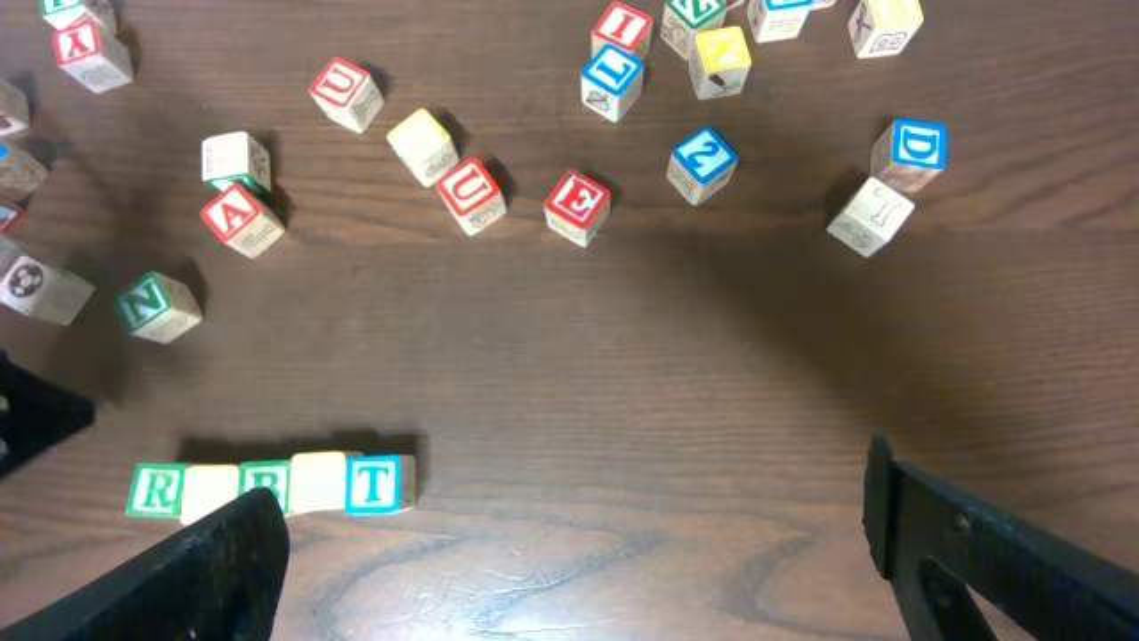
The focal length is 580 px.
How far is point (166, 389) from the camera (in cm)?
35.9
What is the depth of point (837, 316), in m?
0.350
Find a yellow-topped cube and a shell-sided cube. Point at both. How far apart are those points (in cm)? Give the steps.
Yellow-topped cube: pixel (420, 143), depth ≈ 35.7 cm
Shell-sided cube: pixel (912, 148), depth ≈ 34.1 cm
Gap in the image plane ≈ 29.6 cm
Depth gap = 35.7 - 34.1 = 1.6 cm
Distance = sqrt(gap in the image plane^2 + depth gap^2) = sqrt(29.6^2 + 1.6^2) = 29.6 cm
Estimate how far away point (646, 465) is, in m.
0.334
